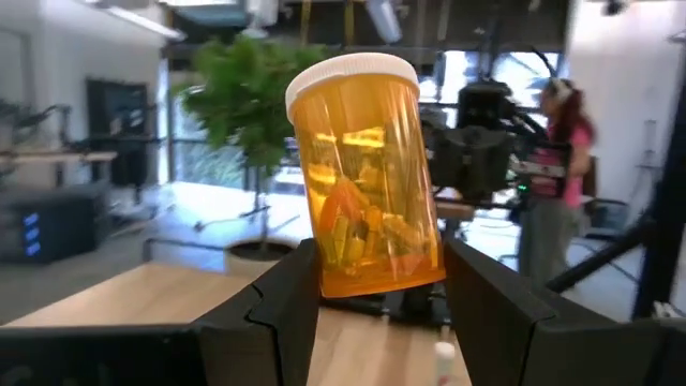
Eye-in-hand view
the depth at the point at (208, 192) in centimetres? Digits only.

453

the depth at the point at (642, 161) in centimetres? Digits only.

376

the depth at the point at (611, 243) in centimetres? Digits only.

55

